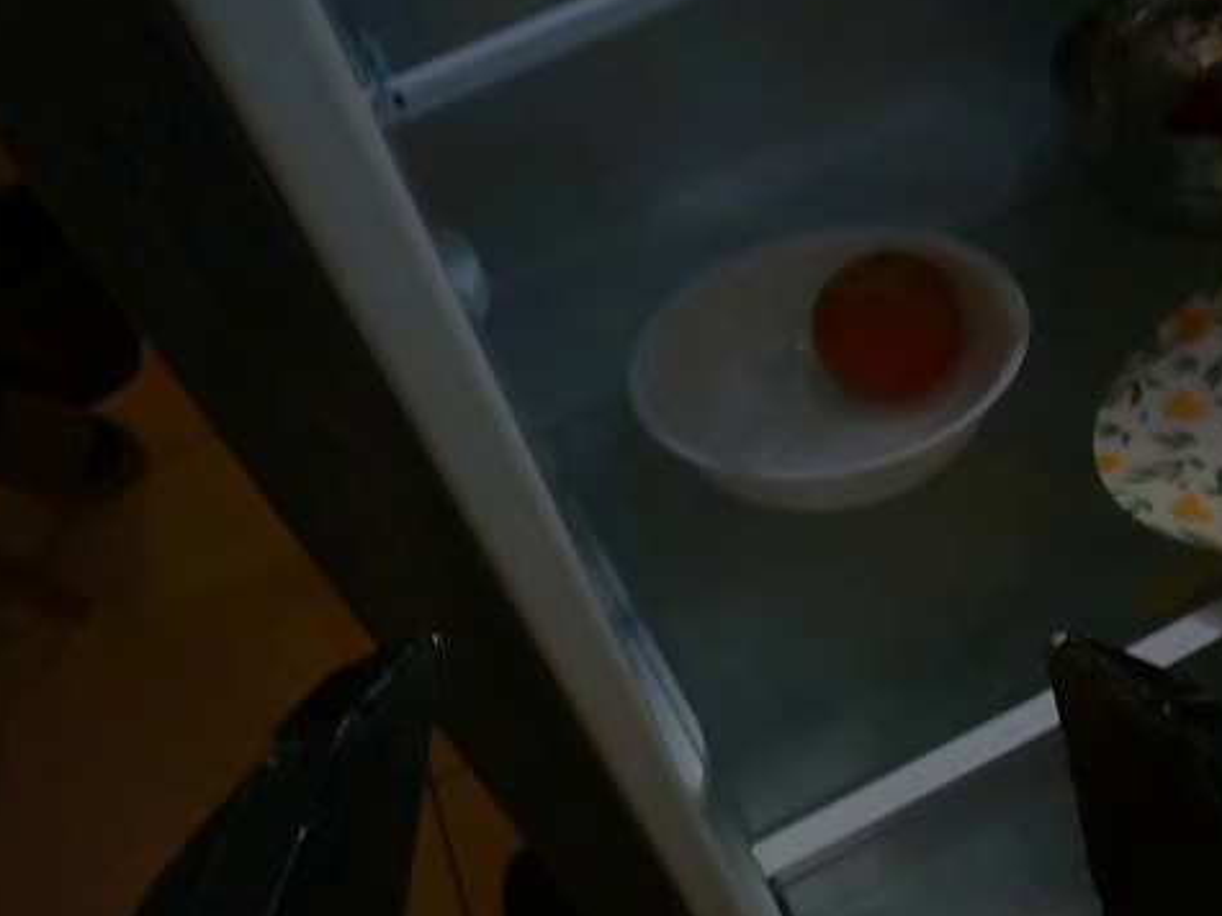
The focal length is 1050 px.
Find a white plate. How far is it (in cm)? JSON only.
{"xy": [734, 394], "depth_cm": 44.9}
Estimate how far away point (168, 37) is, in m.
0.119
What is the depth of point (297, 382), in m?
0.151
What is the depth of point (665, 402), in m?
0.427
